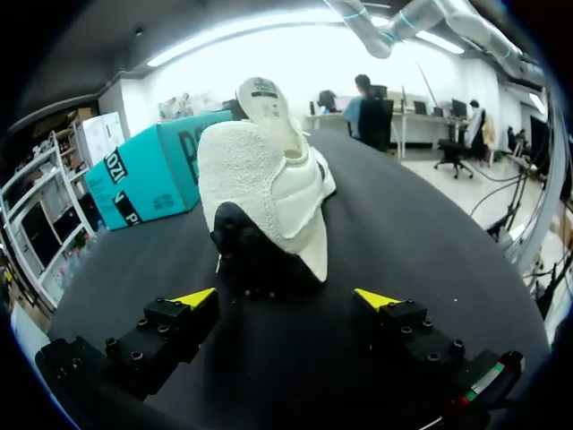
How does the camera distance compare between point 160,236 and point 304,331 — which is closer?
point 304,331

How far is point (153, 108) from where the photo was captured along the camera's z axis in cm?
246.8

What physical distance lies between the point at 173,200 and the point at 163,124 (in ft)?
0.41

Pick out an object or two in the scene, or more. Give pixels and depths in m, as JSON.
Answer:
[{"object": "teal box", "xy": [151, 170], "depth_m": 0.241}]

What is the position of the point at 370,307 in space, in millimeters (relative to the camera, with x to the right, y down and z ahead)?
(41, 43, 79)

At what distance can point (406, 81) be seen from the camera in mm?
2199

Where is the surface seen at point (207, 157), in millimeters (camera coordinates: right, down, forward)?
(-44, -35, 95)

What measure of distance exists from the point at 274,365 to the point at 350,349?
47 millimetres

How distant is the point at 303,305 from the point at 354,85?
3.37 metres

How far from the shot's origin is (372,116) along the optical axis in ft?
5.62

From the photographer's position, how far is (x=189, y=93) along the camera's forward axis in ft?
7.91

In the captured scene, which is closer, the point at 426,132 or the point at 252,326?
the point at 252,326

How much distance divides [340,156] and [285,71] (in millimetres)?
2894

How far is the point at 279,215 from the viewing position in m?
0.10

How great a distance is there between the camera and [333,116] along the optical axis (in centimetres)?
234.9

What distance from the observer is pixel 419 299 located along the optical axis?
10.3 centimetres

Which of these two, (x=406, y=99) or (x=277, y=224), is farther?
(x=406, y=99)

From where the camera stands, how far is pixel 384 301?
7.9cm
